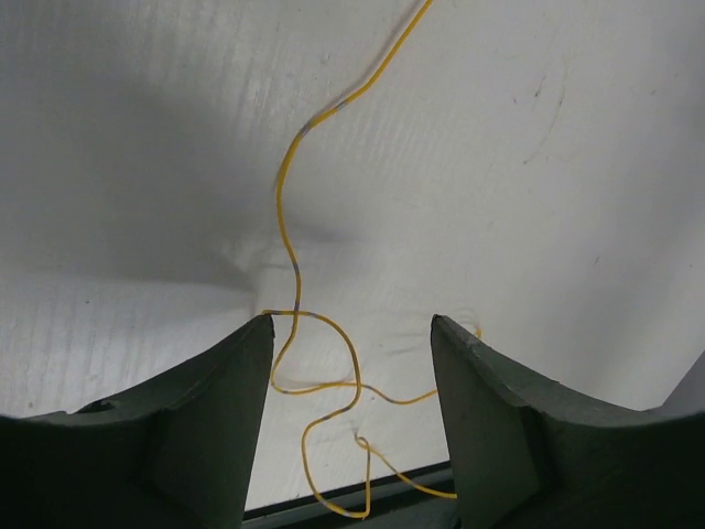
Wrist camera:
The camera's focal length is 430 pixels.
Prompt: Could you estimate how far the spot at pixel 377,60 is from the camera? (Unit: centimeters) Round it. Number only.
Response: 13

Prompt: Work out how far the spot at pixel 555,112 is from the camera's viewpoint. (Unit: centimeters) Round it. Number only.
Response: 19

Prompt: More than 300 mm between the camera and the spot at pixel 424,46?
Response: No

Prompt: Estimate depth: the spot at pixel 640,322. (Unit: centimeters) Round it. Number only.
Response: 37

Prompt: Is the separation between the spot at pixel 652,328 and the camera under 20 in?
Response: Yes

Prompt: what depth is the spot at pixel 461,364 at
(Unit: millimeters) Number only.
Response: 101

